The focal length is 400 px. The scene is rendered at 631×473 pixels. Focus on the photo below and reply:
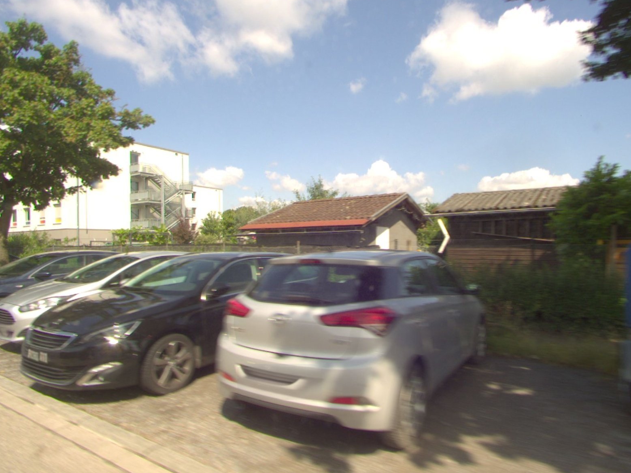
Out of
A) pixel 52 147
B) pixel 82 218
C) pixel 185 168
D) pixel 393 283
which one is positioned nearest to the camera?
pixel 393 283

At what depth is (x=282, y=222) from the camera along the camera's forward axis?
13.8 m

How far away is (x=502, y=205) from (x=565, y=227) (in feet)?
7.30

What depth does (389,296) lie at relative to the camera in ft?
9.59

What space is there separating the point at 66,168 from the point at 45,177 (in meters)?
2.19

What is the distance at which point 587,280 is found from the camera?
276 inches

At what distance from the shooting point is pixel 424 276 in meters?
3.88

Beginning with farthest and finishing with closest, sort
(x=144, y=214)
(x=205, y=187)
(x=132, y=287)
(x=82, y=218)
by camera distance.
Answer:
(x=205, y=187)
(x=144, y=214)
(x=82, y=218)
(x=132, y=287)

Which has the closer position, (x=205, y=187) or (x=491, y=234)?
(x=491, y=234)

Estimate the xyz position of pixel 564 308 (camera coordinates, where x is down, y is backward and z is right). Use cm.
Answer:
(127, -699, 459)

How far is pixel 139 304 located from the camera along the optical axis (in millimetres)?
4432

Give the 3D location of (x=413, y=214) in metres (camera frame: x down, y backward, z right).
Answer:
(-0.81, -14.80, 3.73)

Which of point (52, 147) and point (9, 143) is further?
point (52, 147)

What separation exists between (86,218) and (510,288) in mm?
41180

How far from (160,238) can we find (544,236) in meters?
19.8

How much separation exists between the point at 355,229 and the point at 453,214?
2913mm

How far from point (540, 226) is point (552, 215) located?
86 cm

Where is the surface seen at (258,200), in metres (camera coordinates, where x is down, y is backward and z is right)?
(-1.73, -20.05, -2.77)

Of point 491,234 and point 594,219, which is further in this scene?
point 491,234

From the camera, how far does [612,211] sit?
736 cm

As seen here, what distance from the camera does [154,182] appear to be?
148 feet

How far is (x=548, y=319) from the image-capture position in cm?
715

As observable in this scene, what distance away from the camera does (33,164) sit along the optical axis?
1223 cm
